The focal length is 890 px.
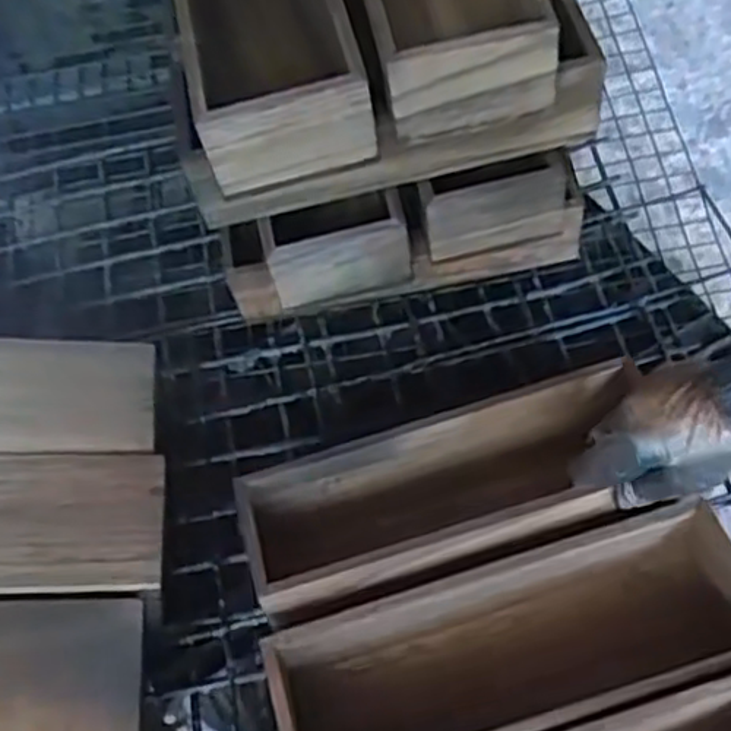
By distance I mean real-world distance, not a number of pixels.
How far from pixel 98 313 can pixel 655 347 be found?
1.535 ft

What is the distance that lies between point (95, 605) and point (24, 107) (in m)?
0.60

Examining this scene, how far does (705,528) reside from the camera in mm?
529

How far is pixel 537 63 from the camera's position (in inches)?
20.95

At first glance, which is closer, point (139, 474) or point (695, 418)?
point (695, 418)

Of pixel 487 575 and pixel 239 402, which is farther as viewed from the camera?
pixel 239 402

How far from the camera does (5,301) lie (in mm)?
789

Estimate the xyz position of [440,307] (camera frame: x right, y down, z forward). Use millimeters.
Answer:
(63, -46, 746)

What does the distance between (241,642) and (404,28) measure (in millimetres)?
425

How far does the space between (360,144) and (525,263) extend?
231mm

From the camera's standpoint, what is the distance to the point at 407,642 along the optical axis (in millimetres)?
553

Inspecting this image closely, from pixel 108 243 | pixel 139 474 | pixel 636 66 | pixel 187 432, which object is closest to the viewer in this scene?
pixel 139 474

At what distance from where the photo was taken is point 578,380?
60.1 centimetres

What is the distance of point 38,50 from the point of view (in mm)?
982

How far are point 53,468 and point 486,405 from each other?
0.29 meters

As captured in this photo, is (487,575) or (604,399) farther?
(604,399)

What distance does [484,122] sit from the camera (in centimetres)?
56.3

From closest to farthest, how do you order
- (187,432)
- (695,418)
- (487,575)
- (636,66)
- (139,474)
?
(695,418) → (487,575) → (139,474) → (187,432) → (636,66)

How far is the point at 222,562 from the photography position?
2.083 feet

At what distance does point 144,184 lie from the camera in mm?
861

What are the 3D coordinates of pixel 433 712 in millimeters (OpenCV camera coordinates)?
(42, 213, 530)

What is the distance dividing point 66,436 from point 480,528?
11.35 inches

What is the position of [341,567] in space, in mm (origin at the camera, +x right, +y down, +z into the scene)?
(-14, 121, 523)
